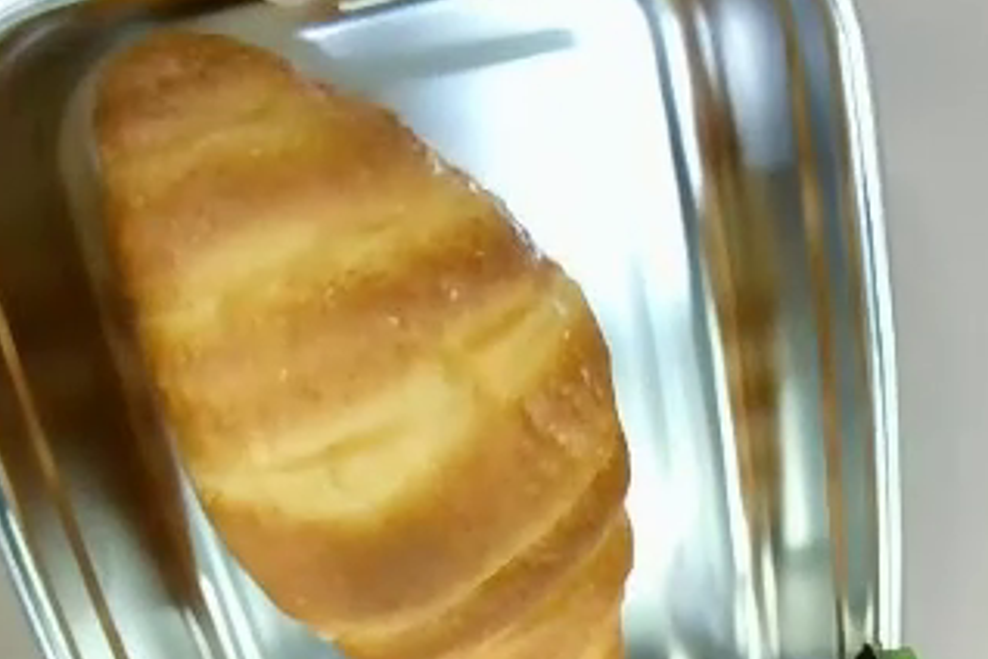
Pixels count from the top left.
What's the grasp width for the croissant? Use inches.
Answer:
2.5
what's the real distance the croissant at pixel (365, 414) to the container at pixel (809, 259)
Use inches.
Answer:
2.8
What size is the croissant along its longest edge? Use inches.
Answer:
4.8
